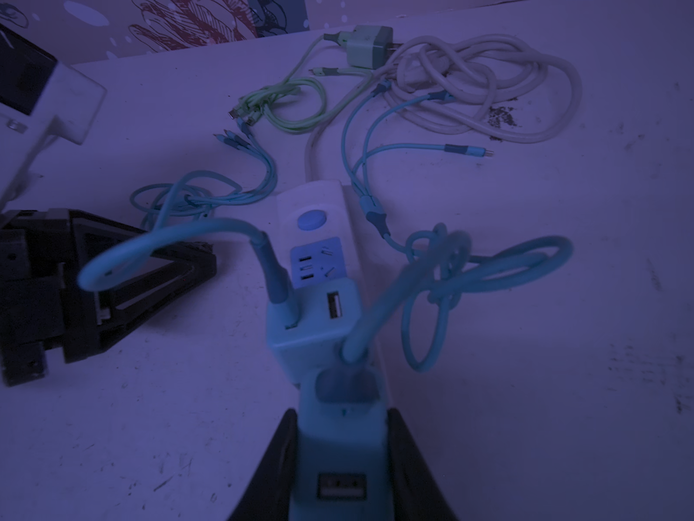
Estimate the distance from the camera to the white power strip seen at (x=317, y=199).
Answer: 209mm.
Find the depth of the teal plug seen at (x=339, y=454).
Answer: 71mm.
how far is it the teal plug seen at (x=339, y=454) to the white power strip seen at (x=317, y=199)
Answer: 163mm.
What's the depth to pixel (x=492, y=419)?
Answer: 155mm.
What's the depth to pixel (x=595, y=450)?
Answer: 144mm.
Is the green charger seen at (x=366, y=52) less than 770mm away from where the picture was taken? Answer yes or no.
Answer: Yes.
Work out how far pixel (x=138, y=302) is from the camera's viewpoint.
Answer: 172mm.
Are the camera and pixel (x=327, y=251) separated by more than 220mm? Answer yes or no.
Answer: No.
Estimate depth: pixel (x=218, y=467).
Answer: 162mm.
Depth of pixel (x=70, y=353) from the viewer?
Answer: 143mm.
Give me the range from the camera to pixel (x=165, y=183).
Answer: 286mm.
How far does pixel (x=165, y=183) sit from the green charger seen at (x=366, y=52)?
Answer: 254mm.
